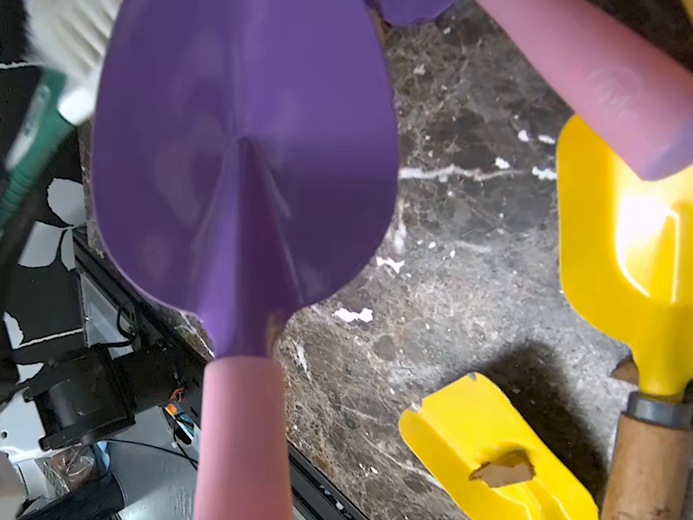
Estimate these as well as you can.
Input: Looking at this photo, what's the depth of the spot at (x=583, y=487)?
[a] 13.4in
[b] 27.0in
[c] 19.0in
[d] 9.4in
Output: [d]
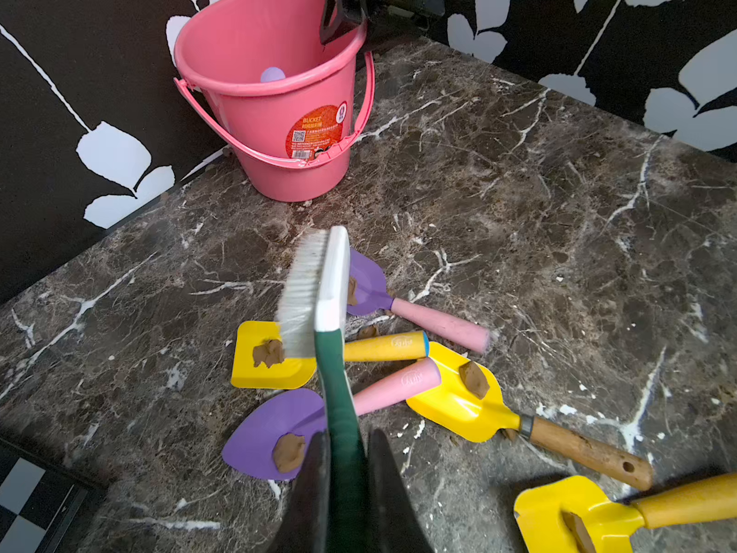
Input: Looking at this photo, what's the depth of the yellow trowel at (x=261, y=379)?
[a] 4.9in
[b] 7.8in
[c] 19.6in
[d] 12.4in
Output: [d]
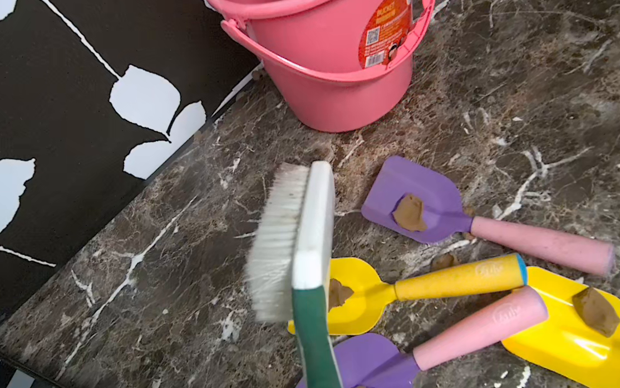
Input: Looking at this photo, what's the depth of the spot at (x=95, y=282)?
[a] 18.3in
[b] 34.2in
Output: [a]
